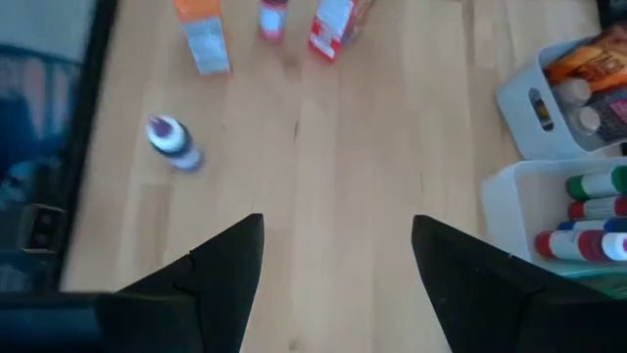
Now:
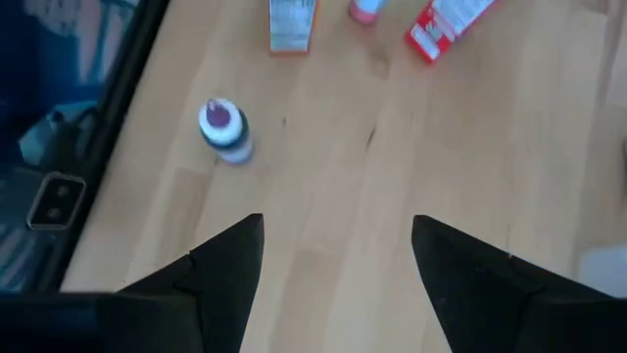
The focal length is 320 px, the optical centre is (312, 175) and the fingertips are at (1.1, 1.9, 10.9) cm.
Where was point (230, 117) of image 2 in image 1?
[172, 128]
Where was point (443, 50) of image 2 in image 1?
[337, 50]
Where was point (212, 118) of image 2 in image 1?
[157, 130]
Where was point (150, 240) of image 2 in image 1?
[129, 248]
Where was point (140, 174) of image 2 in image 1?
[109, 194]
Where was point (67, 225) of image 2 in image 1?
[54, 248]
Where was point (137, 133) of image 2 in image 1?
[101, 162]
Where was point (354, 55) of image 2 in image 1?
[270, 67]
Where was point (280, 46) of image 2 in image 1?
[207, 70]
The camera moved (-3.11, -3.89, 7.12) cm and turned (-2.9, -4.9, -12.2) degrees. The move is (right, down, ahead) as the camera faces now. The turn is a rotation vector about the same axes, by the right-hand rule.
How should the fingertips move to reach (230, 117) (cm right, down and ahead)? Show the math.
Match in image 1: (172, 128)
Lens distortion: small
Corrected for the turn = (172, 128) rotated by (2.9, 4.9, 12.2) degrees = (216, 88)
Parallax in y = 88 − 117 = -29 px
Pixels from centre = 88 − 175 = -87 px
Depth = (focal length × move down − pixels from centre × move ahead) / parallax = (320 × (-3.89) − (-87) × 7.12) / (-29) = (-1244.8 − (-619.44)) / (-29) = -625.36 / (-29) = 21.6 cm
Right of the camera = (x − centre x) × depth / focal length = (230 − 312) × 21.6 / 320 = -5.5 cm
Down from the camera = (y − centre y) × depth / focal length = (117 − 175) × 21.6 / 320 = -3.9 cm
Offset = (right, down, depth) − fingertips = (-5.5, -3.9, 21.6) − (1.1, 1.9, 10.9) = (-6.6, -5.8, 10.7) cm
Is that point where the fingertips would close? no
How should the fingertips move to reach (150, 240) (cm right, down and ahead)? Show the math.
Match in image 1: (129, 248)
Lens distortion: small
Corrected for the turn = (129, 248) rotated by (2.9, 4.9, 12.2) degrees = (156, 193)
Parallax in y = 193 − 240 = -47 px
Pixels from centre = 193 − 175 = 18 px
Depth = (focal length × move down − pixels from centre × move ahead) / parallax = (320 × (-3.89) − 18 × 7.12) / (-47) = (-1244.8 − 128.16) / (-47) = -1372.96 / (-47) = 29.2 cm
Right of the camera ≈ -15.0 cm
Down from the camera ≈ 6.0 cm
Offset = (right, down, depth) − fingertips = (-15.0, 6.0, 29.2) − (1.1, 1.9, 10.9) = (-16.1, 4.1, 18.3) cm
Is that point where the fingertips would close? no
